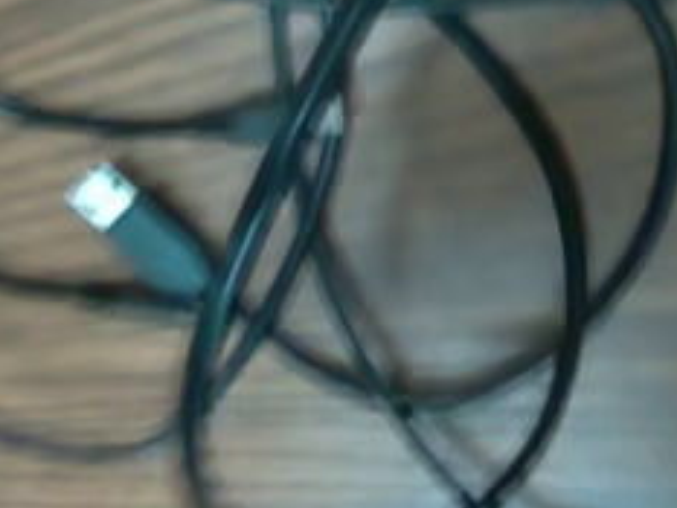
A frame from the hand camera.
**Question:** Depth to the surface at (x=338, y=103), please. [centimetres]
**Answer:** about 23.2 centimetres

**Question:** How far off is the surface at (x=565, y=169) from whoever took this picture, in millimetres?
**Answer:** about 224 millimetres

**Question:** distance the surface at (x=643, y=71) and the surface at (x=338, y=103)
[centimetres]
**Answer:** about 7.3 centimetres

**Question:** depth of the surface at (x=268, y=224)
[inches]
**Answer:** about 9.6 inches

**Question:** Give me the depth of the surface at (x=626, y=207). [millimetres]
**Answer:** about 223 millimetres

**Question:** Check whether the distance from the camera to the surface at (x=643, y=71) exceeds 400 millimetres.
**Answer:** no

